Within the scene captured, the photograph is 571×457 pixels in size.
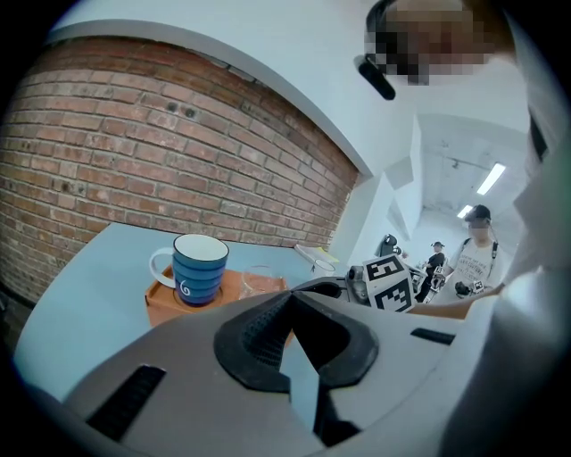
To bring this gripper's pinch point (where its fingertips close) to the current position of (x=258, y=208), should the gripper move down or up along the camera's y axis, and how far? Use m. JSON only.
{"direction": "up", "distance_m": 0.141}

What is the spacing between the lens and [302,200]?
0.723 m

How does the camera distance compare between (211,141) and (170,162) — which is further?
(211,141)

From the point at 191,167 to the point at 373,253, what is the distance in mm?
2253

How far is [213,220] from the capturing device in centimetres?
50.4

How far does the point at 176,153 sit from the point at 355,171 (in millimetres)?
1061

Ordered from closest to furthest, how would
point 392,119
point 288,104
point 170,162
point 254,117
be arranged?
point 170,162 → point 254,117 → point 288,104 → point 392,119

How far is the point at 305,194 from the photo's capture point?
0.721 meters

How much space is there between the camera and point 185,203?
422mm

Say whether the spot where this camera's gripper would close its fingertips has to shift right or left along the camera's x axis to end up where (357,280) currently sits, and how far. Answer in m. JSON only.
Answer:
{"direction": "right", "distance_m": 0.105}

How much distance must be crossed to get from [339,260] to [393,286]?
867mm

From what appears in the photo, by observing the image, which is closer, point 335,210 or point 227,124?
point 227,124

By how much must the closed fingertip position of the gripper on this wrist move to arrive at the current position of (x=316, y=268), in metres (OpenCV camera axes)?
(0.087, 0.084, 0.331)

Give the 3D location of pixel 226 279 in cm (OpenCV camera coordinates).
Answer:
(-12.1, 10.2, 24.2)

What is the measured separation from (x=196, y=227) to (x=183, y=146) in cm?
29.9

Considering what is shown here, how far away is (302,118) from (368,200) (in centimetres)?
67.2

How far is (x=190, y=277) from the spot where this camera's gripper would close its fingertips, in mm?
126

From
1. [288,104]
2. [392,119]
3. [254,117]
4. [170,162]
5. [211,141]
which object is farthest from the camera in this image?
[392,119]

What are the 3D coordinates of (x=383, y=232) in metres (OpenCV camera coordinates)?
(1.458, 0.074, 1.828)

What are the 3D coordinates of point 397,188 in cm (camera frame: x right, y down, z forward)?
(97.7, -34.9, 99.3)

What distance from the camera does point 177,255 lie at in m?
0.130

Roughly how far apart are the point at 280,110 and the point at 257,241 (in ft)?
2.022

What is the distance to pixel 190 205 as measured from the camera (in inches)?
17.10

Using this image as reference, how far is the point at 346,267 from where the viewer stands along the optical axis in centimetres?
82.5

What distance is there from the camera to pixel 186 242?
0.155 metres

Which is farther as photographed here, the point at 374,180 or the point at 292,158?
the point at 374,180

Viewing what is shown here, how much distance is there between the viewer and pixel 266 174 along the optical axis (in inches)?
22.13
